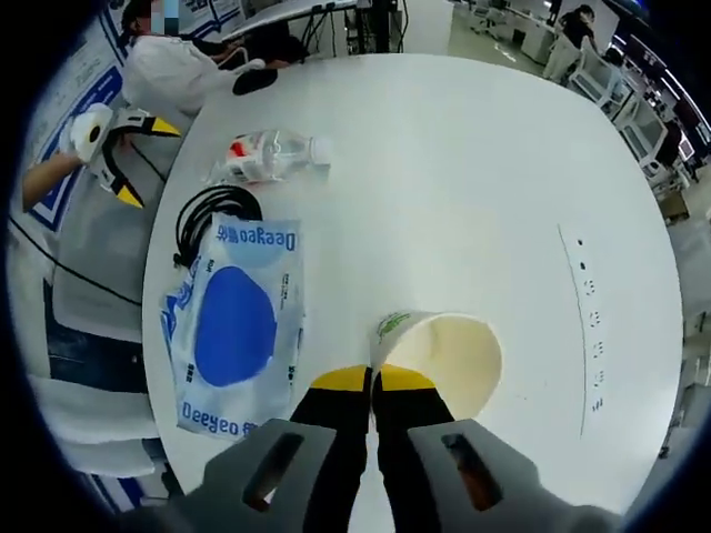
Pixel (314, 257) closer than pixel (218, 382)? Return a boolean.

false

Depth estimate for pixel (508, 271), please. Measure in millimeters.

209mm

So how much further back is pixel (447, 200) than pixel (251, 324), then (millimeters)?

58mm

